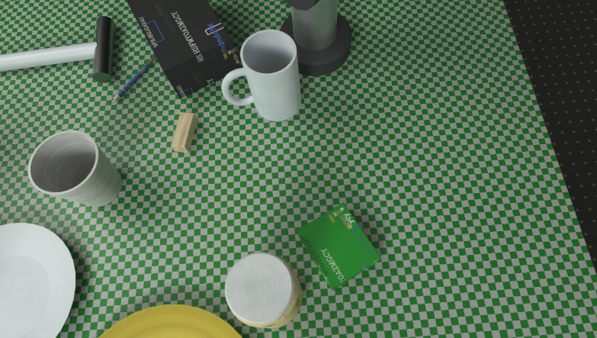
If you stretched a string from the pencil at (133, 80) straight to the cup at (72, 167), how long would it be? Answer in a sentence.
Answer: I get 6.4 inches.
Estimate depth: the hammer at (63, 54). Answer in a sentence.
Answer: I'd say 24.7 inches.
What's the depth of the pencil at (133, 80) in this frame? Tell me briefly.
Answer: Maybe 24.4 inches.
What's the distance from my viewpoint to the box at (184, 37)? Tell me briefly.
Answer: About 22.2 inches.
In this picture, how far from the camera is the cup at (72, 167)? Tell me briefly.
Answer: About 21.2 inches.
